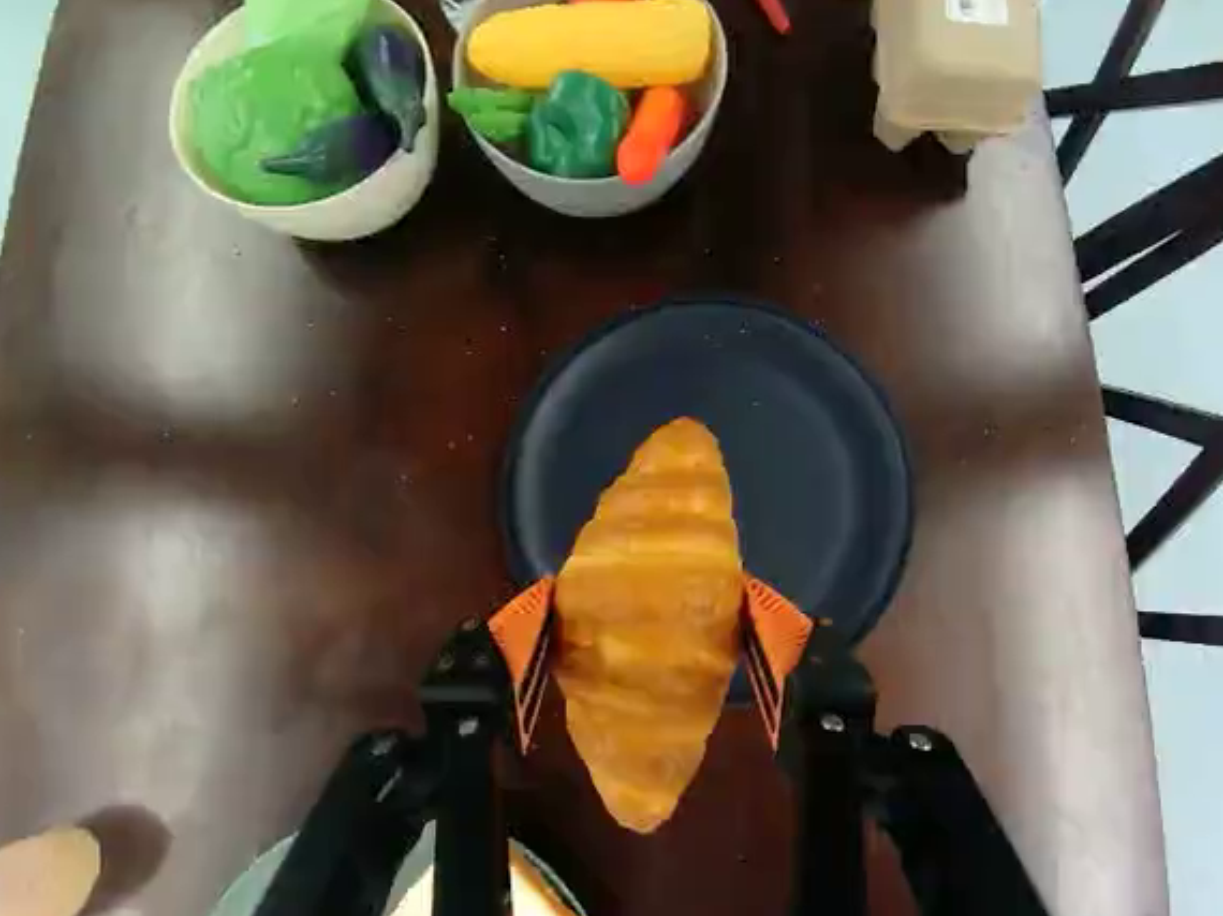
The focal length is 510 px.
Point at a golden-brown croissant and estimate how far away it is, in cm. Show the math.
Location: (649, 588)
Edges: (561, 625), (737, 625)
Size in pixels = 737 − 561 = 176 px
Actual size ≈ 5.8 cm
Depth = focal length × actual size ÷ size in pixels = 510 × 5.8 ÷ 176 = 16.8 cm
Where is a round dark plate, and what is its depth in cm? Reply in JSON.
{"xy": [801, 419], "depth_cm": 33.5}
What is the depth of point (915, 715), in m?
0.31
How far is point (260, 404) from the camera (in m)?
0.35
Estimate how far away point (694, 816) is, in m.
0.31
